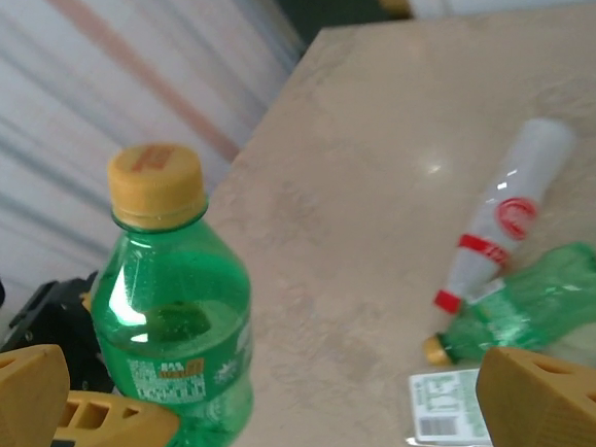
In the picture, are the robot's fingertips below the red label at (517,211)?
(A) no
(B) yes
B
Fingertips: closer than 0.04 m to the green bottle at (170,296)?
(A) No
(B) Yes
A
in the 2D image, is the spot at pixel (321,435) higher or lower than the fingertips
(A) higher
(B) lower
B
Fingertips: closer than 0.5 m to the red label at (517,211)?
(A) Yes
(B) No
A
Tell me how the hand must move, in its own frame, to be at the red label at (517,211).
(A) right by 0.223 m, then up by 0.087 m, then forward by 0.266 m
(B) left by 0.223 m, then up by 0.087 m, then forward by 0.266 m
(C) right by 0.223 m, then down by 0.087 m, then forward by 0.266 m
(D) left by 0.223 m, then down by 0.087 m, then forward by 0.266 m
C
